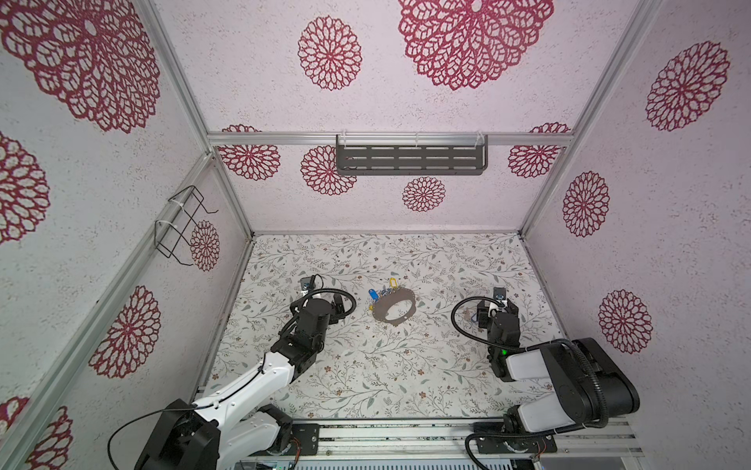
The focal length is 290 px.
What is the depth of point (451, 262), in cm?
114.6
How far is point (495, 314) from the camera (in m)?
0.74
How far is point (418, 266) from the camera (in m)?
1.13
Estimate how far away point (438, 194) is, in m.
1.15
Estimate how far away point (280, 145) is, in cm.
98.4
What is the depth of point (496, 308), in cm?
79.6
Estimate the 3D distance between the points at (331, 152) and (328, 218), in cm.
29.9
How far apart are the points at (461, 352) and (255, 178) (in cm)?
93.9
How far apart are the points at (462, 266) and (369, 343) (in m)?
0.48
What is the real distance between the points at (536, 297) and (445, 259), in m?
0.35
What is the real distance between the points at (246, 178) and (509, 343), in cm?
101.3
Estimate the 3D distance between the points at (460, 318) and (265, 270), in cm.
74.1
